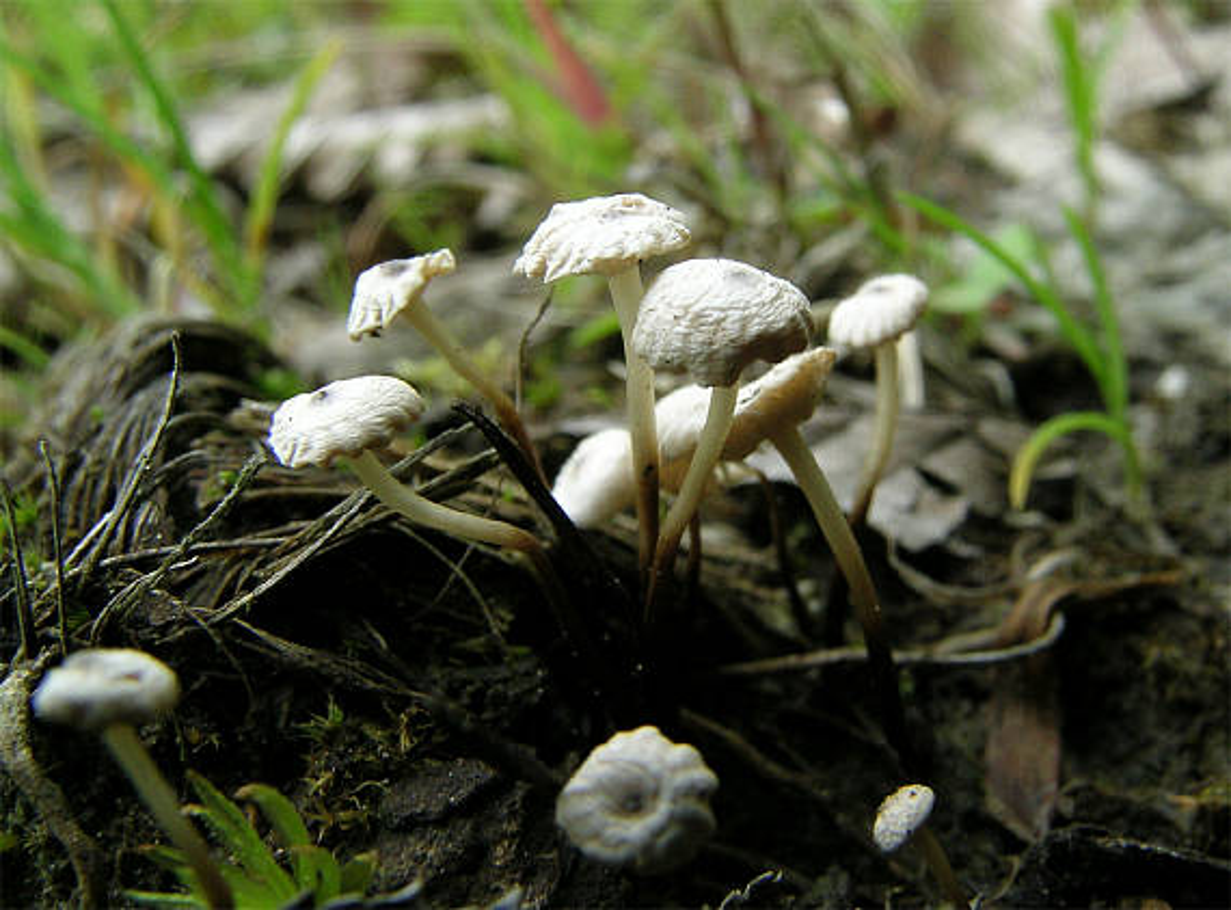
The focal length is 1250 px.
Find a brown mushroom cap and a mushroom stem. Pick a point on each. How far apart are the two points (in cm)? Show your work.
Brown mushroom cap: at (720, 320), depth ≈ 9.6 cm
Mushroom stem: at (851, 578), depth ≈ 11.8 cm
Difference across the image ≈ 2.6 cm
Depth difference = 11.8 − 9.6 = 2.2 cm
Straight-line distance = √(difference across the image² + depth difference²) = √(2.6² + 2.2²) = 3.4 cm
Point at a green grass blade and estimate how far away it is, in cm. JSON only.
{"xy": [275, 163], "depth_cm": 20.2}
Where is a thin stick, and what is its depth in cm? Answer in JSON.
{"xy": [57, 545], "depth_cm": 10.7}
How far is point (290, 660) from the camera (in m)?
0.11
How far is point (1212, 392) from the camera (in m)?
0.17
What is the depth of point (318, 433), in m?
0.10
